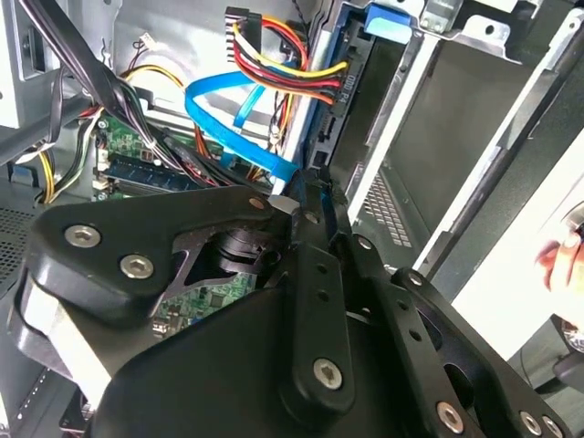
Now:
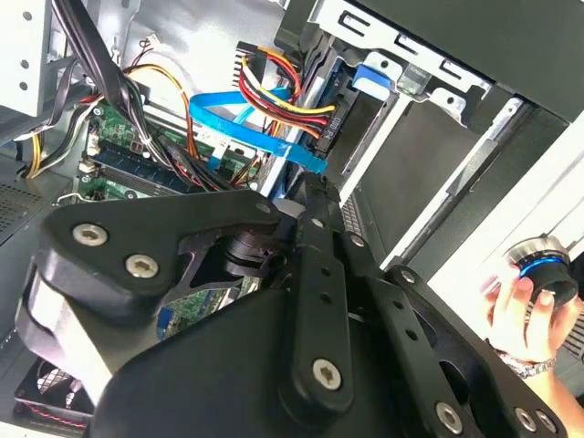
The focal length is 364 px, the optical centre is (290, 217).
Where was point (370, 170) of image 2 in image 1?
[398, 143]
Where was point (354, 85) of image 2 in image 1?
[367, 30]
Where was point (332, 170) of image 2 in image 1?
[353, 142]
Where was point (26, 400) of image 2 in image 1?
[71, 429]
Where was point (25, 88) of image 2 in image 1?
[1, 97]
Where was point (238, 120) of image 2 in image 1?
[245, 110]
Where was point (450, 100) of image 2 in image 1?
[489, 30]
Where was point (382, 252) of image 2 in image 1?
[425, 231]
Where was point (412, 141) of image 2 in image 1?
[443, 102]
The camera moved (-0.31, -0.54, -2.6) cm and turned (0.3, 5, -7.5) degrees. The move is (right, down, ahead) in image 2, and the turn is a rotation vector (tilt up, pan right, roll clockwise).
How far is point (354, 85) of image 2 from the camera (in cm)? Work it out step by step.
Same point in image 1: (367, 30)
Lens distortion: small
Without the rotation = (367, 30) rotated by (-0.3, -5, 7.5) degrees = (357, 45)
Parallax in y = 45 - 85 = -40 px
Pixels from centre = 45 - 217 = -172 px
Depth = (focal length * move down - pixels from centre * move ahead) / parallax = (364 * (-0.54) - (-172) * (-2.6)) / (-40) = (-196.56 - 447.2) / (-40) = -643.76 / (-40) = 16.1 cm
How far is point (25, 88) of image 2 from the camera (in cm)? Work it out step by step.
Same point in image 1: (1, 97)
Lens distortion: small
Without the rotation = (1, 97) rotated by (-0.3, -5, 7.5) degrees = (-34, 48)
Parallax in x = -34 - 25 = -59 px
Pixels from centre = -34 - 290 = -324 px
Depth = (focal length * move right - pixels from centre * move ahead) / parallax = (364 * (-0.31) - (-324) * (-2.6)) / (-59) = (-112.84 - 842.4) / (-59) = -955.24 / (-59) = 16.2 cm
